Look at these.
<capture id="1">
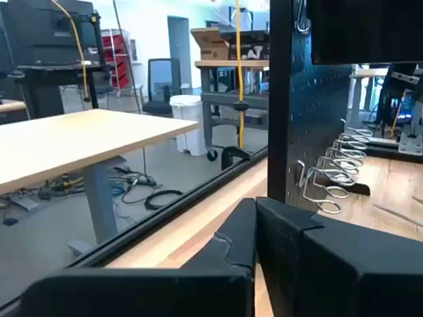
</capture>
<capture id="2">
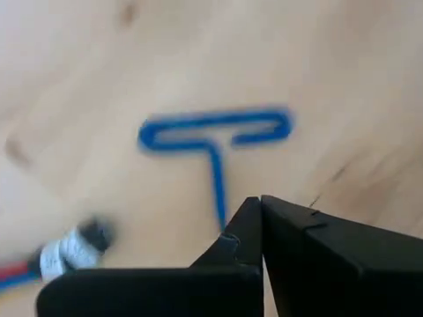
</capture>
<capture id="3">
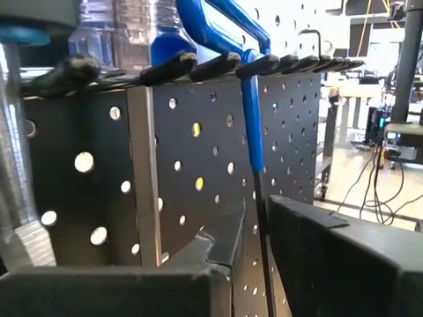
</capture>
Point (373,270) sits four centimetres from the camera.
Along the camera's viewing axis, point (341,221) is six centimetres out.
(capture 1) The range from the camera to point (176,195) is two hundred seventy-six centimetres.
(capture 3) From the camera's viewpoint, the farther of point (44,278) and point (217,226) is point (217,226).
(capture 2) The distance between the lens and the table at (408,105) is fifteen centimetres.
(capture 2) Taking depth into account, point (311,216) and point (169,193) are nine centimetres apart.
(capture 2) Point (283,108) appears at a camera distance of fifteen centimetres.
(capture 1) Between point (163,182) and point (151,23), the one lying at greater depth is point (151,23).
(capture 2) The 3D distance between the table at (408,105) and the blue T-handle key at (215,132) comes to eleven centimetres.
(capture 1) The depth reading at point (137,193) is two hundred eighty centimetres.
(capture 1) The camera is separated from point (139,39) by four hundred fifty-six centimetres.
